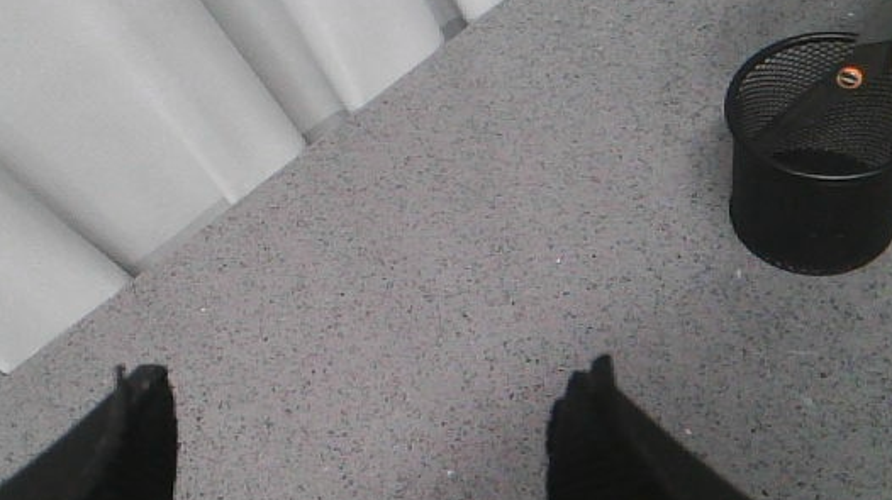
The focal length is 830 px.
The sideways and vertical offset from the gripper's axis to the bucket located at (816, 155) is 24.9 cm to the right and 7.1 cm down.
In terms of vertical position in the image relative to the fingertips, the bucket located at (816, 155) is further up.
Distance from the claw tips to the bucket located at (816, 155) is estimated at 42.4 cm.
